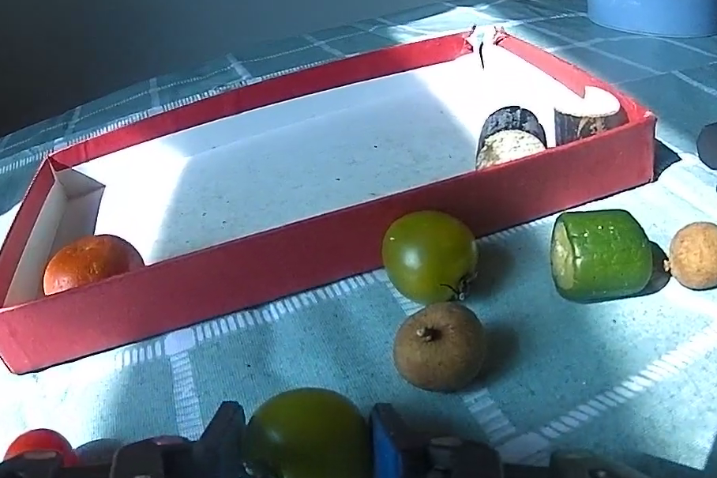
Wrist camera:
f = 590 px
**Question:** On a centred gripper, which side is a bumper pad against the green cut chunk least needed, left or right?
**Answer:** Left

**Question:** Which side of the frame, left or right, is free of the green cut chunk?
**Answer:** Left

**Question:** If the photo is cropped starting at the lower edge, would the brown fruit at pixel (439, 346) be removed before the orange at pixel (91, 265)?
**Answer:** Yes

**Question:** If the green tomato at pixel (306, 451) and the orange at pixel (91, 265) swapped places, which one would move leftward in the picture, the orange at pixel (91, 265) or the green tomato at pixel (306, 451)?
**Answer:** The green tomato

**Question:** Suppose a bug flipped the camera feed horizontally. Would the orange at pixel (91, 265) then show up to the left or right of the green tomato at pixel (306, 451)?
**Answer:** Right

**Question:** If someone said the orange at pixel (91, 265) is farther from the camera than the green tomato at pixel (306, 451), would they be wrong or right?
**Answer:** Right

